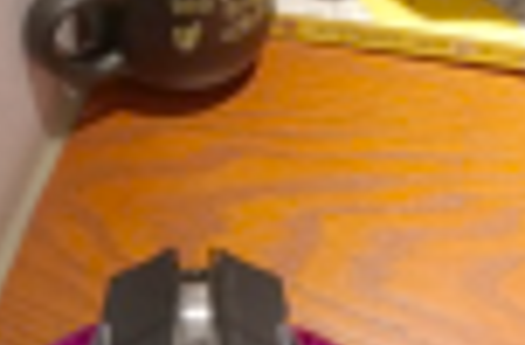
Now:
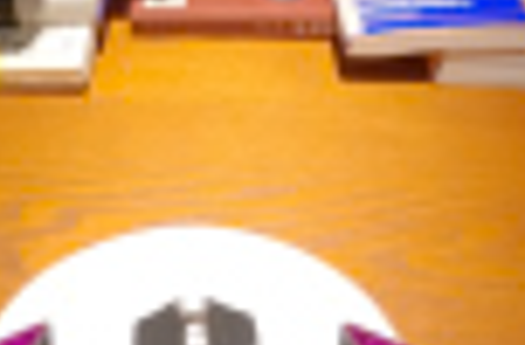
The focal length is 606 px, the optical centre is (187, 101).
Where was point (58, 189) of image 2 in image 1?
out of view
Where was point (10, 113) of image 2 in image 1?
out of view
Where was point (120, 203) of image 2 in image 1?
out of view
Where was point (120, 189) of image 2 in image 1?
out of view
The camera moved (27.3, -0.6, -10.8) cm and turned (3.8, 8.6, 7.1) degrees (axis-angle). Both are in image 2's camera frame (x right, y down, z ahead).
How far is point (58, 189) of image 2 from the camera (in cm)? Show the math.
Match in image 1: out of view, so can't triangulate
Estimated depth ≈ 38.0 cm
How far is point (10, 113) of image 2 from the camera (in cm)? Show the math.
Match in image 1: out of view, so can't triangulate
Estimated depth ≈ 42.9 cm
